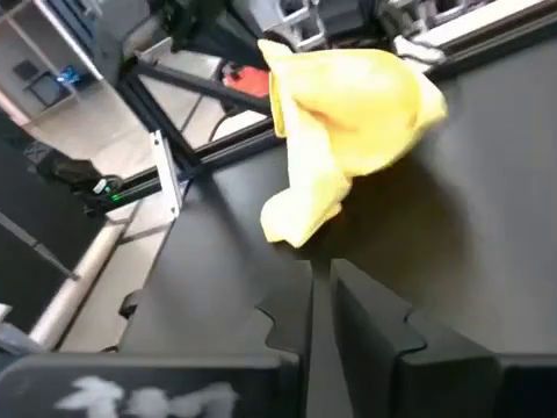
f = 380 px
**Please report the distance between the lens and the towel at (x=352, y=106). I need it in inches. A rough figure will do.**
12 in

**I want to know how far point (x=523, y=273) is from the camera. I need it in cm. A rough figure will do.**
28 cm

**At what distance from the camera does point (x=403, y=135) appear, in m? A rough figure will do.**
0.32 m

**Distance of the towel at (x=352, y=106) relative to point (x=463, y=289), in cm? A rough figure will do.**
17 cm

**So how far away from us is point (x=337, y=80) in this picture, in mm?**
307 mm

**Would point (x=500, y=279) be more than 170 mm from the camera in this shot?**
Yes

